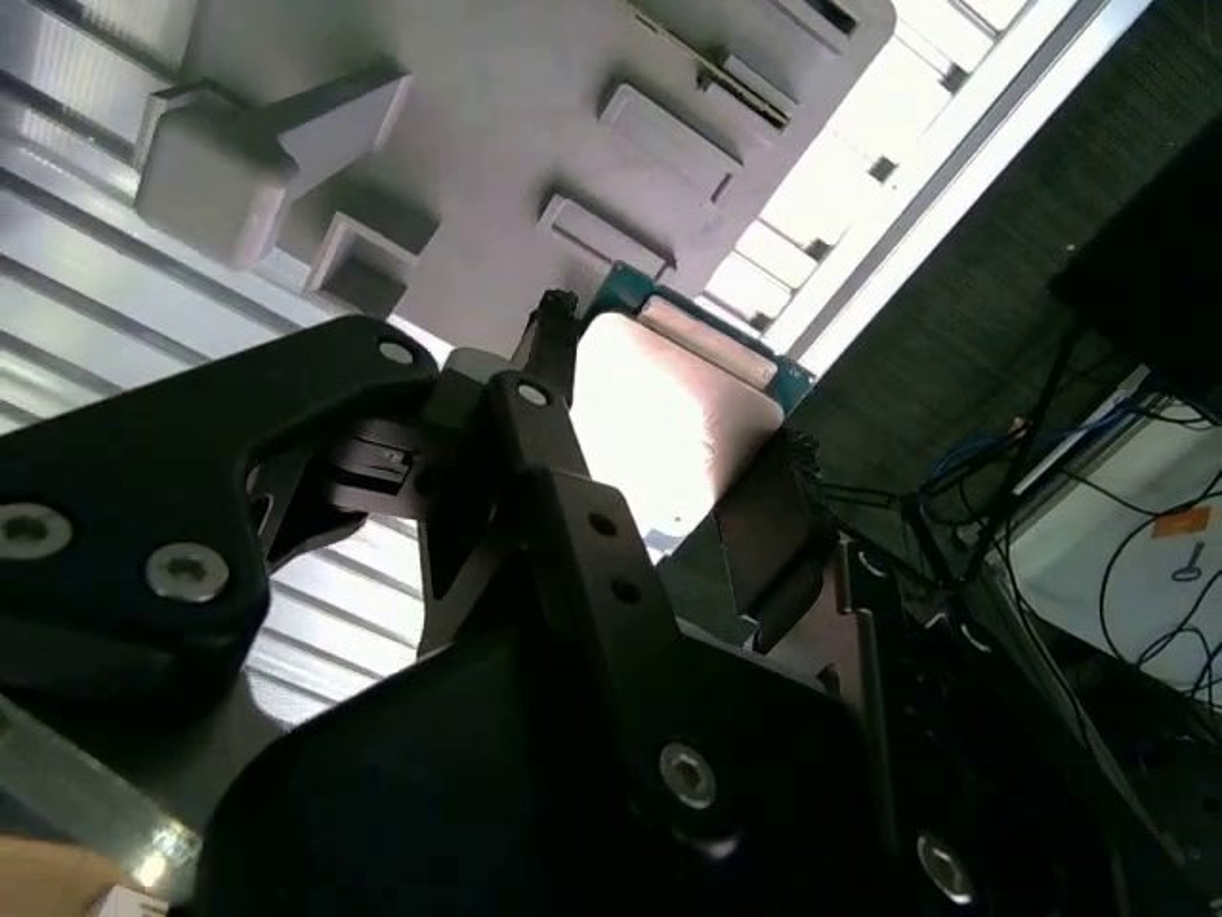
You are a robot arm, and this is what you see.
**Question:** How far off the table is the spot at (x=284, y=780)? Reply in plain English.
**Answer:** Measured up from the table, the spot at (x=284, y=780) is at 0.282 m.

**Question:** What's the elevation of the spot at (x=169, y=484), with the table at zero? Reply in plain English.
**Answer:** Relative to the table, the height of the spot at (x=169, y=484) is 0.259 m.

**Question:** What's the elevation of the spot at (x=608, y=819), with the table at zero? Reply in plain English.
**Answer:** The spot at (x=608, y=819) is 0.280 m above the table.

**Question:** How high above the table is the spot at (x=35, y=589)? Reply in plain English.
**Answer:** Relative to the table, the height of the spot at (x=35, y=589) is 0.275 m.

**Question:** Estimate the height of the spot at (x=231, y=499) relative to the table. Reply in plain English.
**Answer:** Measured up from the table, the spot at (x=231, y=499) is at 0.258 m.

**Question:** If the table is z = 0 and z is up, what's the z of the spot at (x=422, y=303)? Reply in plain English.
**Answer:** Relative to the table, the height of the spot at (x=422, y=303) is 0.000 m.

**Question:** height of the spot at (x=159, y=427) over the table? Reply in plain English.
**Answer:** Measured up from the table, the spot at (x=159, y=427) is at 0.252 m.

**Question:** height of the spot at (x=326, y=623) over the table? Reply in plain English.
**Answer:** Relative to the table, the height of the spot at (x=326, y=623) is 0.000 m.

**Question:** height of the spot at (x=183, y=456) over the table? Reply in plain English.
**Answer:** Measured up from the table, the spot at (x=183, y=456) is at 0.255 m.

